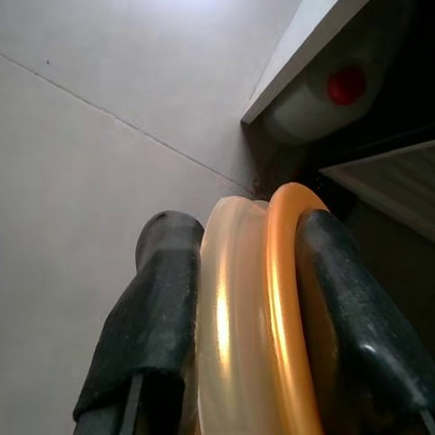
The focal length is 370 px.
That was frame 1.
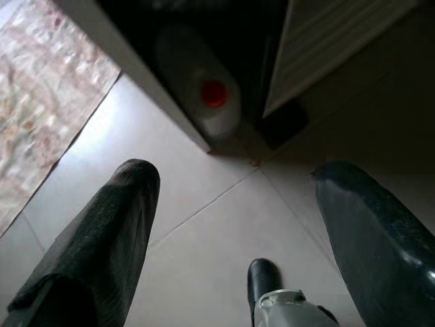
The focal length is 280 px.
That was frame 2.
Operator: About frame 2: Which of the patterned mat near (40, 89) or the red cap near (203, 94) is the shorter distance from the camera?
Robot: The red cap is nearer.
